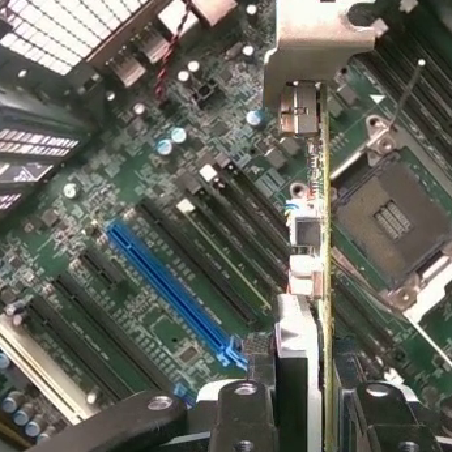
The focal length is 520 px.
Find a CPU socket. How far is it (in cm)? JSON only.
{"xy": [399, 220], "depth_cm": 28.5}
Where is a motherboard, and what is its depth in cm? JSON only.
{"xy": [169, 203], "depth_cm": 28.2}
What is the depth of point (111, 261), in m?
0.282
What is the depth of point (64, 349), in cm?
28.0
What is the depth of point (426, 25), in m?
0.282
